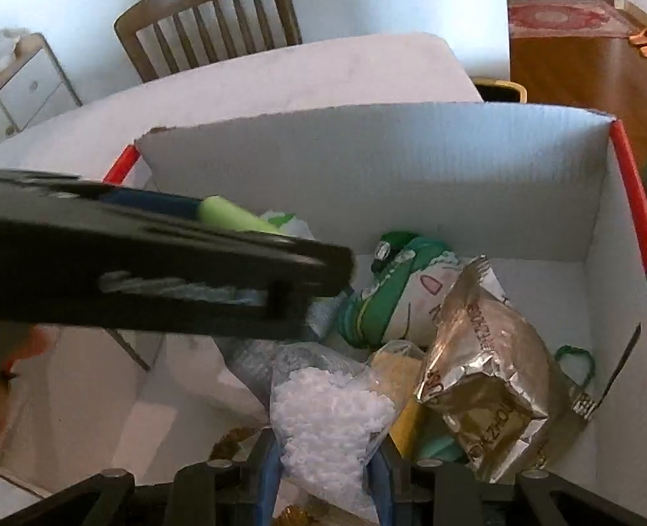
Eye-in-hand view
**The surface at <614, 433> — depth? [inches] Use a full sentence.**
Along the camera's viewing axis, the surface at <614, 433> is 6.8 inches out.

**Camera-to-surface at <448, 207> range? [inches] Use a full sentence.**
Along the camera's viewing axis, the surface at <448, 207> is 10.7 inches out.

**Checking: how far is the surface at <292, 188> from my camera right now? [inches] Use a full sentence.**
The surface at <292, 188> has a depth from the camera of 11.3 inches.

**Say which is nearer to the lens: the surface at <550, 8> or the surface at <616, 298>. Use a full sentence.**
Of the surface at <550, 8> and the surface at <616, 298>, the lower depth value goes to the surface at <616, 298>.

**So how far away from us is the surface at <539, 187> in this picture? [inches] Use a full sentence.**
The surface at <539, 187> is at a depth of 9.5 inches.

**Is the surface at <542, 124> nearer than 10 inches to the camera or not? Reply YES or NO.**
YES.

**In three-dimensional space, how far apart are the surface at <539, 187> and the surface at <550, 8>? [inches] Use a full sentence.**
The surface at <550, 8> lies at a distance from the surface at <539, 187> of about 106.5 inches.

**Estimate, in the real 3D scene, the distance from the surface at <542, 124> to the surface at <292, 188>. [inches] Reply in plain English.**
Straight-line distance, the surface at <542, 124> to the surface at <292, 188>: 5.8 inches.

